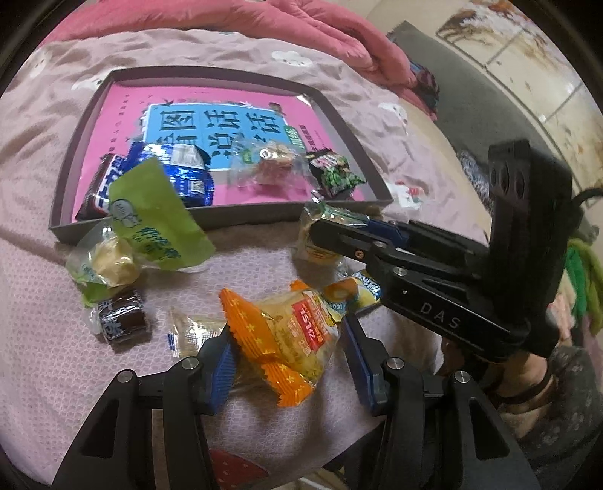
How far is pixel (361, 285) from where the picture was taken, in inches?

6.9 in or so.

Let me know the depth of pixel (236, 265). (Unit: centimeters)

Pixel (236, 265) sits about 16.2 cm away.

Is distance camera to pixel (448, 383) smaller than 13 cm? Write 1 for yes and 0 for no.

1

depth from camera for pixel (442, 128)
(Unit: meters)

Somewhere near 1.124 m.

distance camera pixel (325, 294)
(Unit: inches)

Close to 6.7 in.

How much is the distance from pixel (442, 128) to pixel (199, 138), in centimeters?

That's roughly 158.0 cm.

